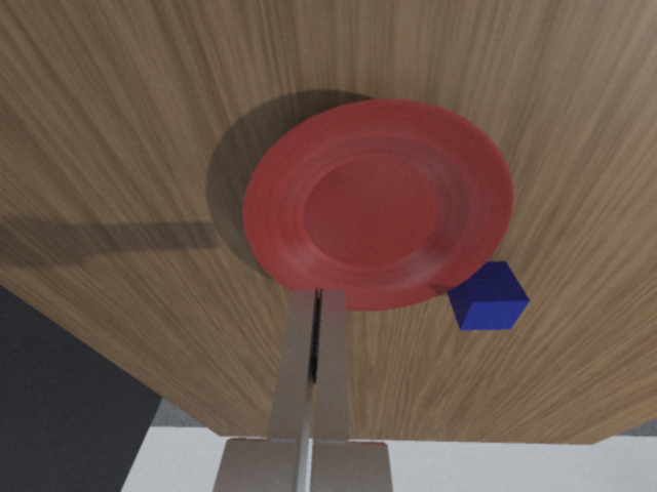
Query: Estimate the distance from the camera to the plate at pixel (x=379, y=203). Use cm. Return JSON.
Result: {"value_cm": 16.3}
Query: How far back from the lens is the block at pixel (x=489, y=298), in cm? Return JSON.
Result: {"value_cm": 17.5}
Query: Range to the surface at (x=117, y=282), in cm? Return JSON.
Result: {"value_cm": 23.3}
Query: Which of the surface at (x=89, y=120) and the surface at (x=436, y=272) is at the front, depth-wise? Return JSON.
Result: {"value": "surface at (x=89, y=120)"}
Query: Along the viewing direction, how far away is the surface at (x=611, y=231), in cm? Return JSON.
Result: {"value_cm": 17.5}
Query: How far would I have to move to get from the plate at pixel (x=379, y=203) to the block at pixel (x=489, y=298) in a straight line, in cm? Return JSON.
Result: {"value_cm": 9.6}
